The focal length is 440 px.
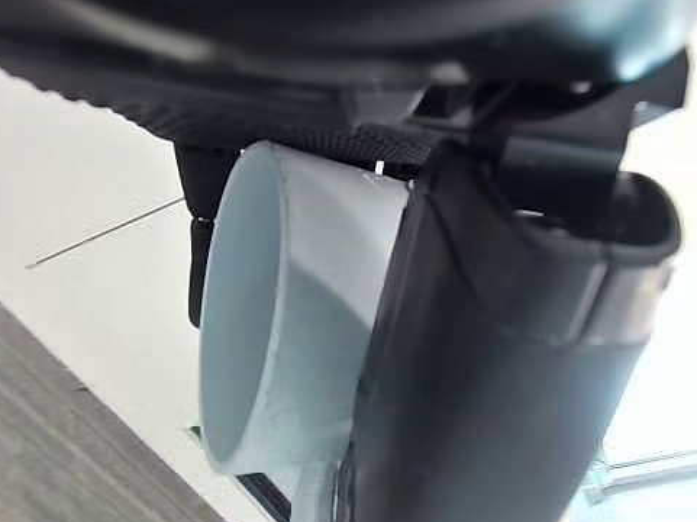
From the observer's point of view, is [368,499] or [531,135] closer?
[531,135]

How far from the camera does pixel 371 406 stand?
0.245 ft

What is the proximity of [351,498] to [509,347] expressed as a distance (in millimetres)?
48

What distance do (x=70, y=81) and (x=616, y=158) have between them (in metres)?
0.074

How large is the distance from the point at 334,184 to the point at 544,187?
5.2cm

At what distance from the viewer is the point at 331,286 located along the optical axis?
0.289 ft

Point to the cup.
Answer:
(289, 371)

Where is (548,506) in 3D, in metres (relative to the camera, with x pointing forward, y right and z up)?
(0.066, 0.030, -0.037)

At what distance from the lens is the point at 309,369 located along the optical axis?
0.285 ft

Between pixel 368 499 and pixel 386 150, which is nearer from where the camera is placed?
pixel 368 499

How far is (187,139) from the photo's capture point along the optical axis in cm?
11.9

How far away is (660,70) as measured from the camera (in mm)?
60

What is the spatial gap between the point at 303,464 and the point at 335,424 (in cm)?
1.3

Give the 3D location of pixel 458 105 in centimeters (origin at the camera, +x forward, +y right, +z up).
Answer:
(6.3, 1.6, 2.2)

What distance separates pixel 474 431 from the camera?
0.061m

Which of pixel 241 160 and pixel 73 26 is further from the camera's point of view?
pixel 241 160

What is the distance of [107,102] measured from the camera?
64 millimetres

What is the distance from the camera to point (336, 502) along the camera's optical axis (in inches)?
3.56
